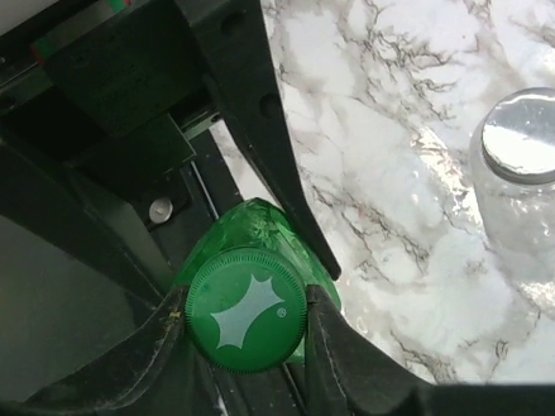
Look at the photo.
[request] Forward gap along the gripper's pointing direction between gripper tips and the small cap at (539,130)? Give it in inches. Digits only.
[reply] 5
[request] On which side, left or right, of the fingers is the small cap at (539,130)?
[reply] right
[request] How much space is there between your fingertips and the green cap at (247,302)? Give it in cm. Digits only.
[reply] 3
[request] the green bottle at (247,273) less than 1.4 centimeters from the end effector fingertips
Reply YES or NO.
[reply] NO
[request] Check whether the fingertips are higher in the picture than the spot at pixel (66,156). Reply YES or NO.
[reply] NO
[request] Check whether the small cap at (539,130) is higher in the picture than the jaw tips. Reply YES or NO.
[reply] YES
